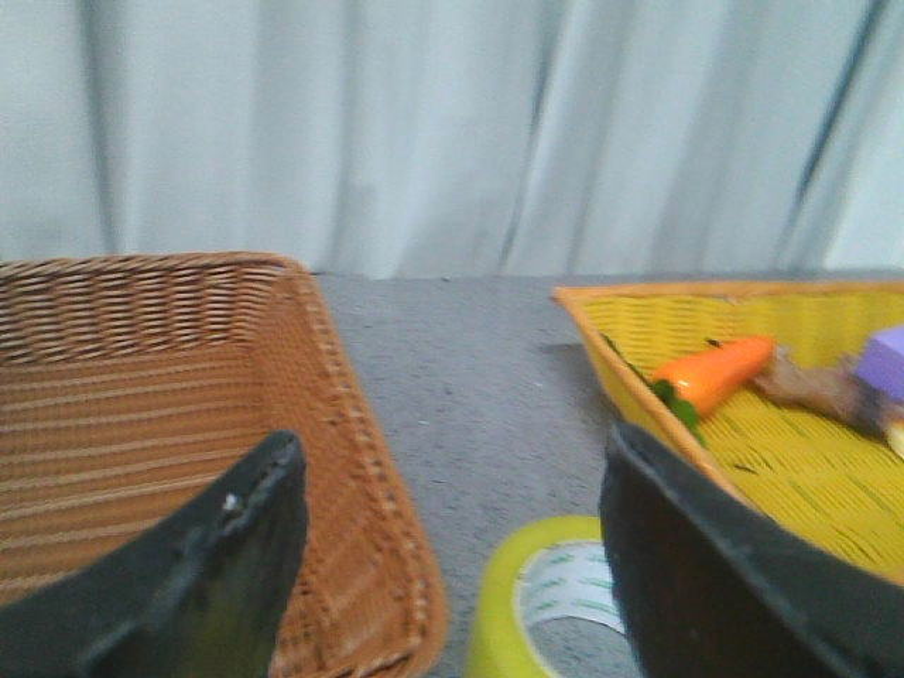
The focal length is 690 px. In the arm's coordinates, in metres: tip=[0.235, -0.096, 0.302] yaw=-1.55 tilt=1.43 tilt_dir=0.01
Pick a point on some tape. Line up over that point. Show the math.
Tape: at (547, 572)
Where the gripper would land: below the image
Gap right in the image ≈ 0.073 m
Gap up in the image ≈ 0.134 m
Image right, in the arm's axes = (cos(yaw), sin(yaw)) = (cos(-1.55), sin(-1.55)) = (0.021, -1.000)
Image up, in the arm's axes = (-sin(yaw), cos(yaw)) = (1.000, 0.021)
Move = gap right · image right + gap up · image up = 0.073 · (0.021, -1.000) + 0.134 · (1.000, 0.021) = (0.136, -0.070) m
New position = tip + move = (0.235, -0.096) + (0.136, -0.070) = (0.371, -0.166) m
Length of the move = √(0.136² + (-0.070)²) = 0.153 m
Lined up before moving (within 0.02 m)? 0.153 ≥ 0.02, so no
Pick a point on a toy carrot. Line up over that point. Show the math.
Toy carrot: at (704, 377)
Where the gripper would land: below the image
Gap right in the image ≈ 0.199 m
Gap up in the image ≈ 0.304 m
Image right, in the arm's axes = (cos(yaw), sin(yaw)) = (cos(-1.55), sin(-1.55)) = (0.021, -1.000)
Image up, in the arm's axes = (-sin(yaw), cos(yaw)) = (1.000, 0.021)
Move = gap right · image right + gap up · image up = 0.199 · (0.021, -1.000) + 0.304 · (1.000, 0.021) = (0.308, -0.193) m
New position = tip + move = (0.235, -0.096) + (0.308, -0.193) = (0.543, -0.289) m
Length of the move = √(0.308² + (-0.193)²) = 0.363 m
Lined up before moving (within 0.02 m)? 0.363 ≥ 0.02, so no
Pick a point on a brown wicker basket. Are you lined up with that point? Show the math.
Brown wicker basket: at (149, 367)
Where the gripper would land: below the image
Gap right in the image ≈ -0.160 m
Gap up in the image ≈ 0.287 m
Image right, in the arm's axes = (cos(yaw), sin(yaw)) = (cos(-1.55), sin(-1.55)) = (0.021, -1.000)
Image up, in the arm's axes = (-sin(yaw), cos(yaw)) = (1.000, 0.021)
Move = gap right · image right + gap up · image up = -0.160 · (0.021, -1.000) + 0.287 · (1.000, 0.021) = (0.284, 0.166) m
New position = tip + move = (0.235, -0.096) + (0.284, 0.166) = (0.519, 0.070) m
Length of the move = √(0.284² + 0.166²) = 0.329 m
Lined up (within 0.02 m)? 0.329 ≥ 0.02, so no
